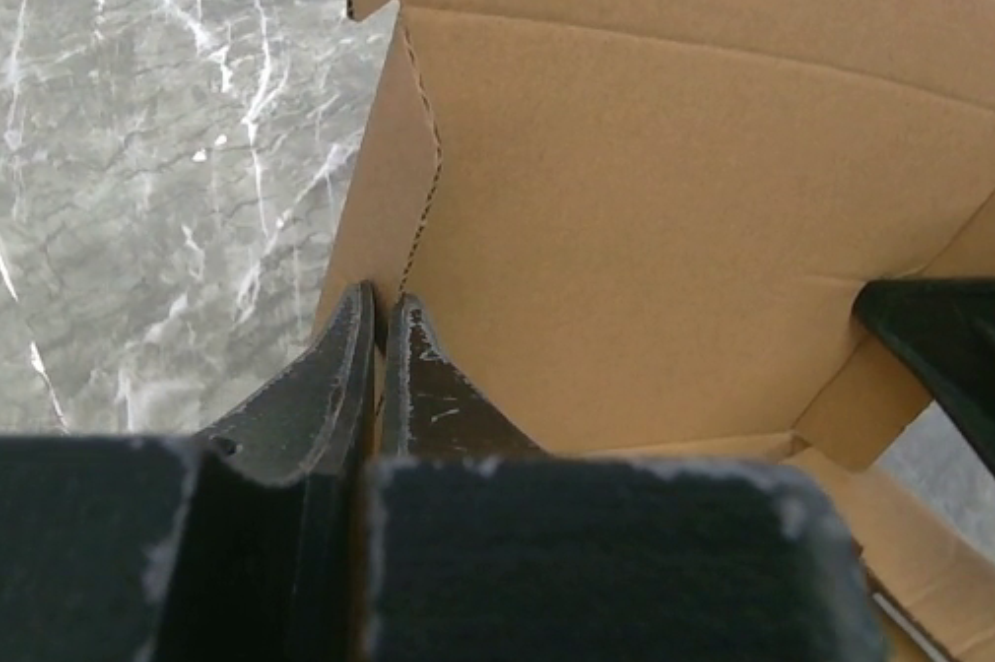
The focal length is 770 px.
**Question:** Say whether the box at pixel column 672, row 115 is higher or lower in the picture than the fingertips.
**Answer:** higher

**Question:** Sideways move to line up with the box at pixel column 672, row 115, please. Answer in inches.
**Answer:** 2.4 right

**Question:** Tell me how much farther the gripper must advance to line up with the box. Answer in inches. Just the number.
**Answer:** 1.9

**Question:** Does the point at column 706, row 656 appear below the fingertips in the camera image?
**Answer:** yes

